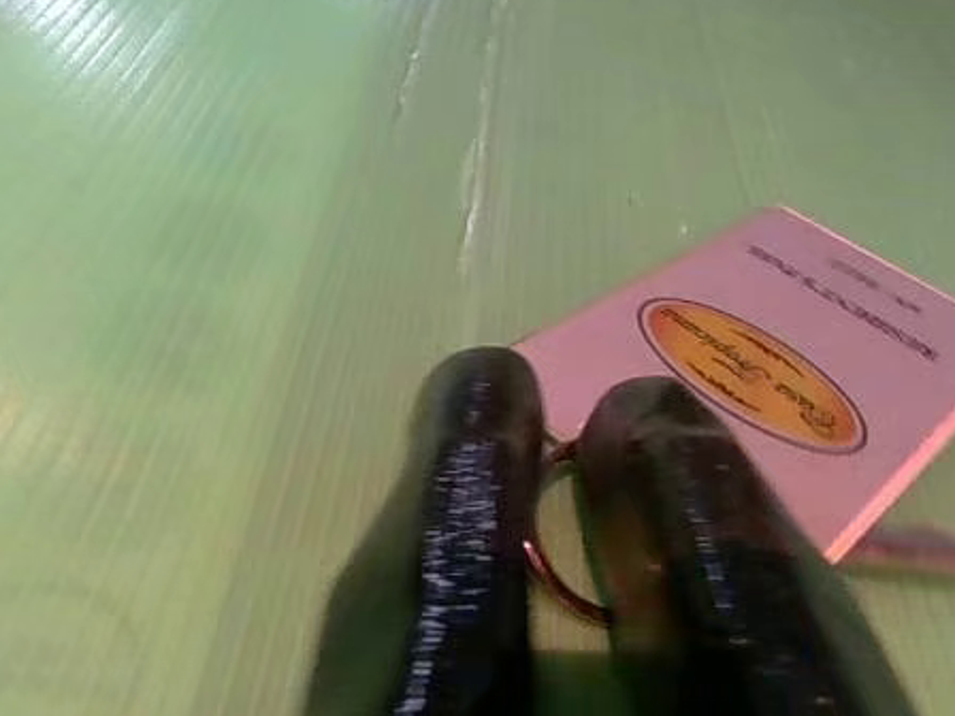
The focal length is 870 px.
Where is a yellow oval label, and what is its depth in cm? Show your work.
Position in the image: (719, 354)
Endpoints: (646, 305), (857, 446)
Size in the image = sqrt((857 - 646)^2 + (446 - 305)^2) = 254 px
Real size: about 3.8 cm
Distance from the camera = focal length * real size / size in the image = 870 * 3.8 / 254 = 13.0 cm
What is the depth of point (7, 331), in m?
0.116
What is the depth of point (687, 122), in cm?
19.9
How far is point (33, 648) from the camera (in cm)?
8.5
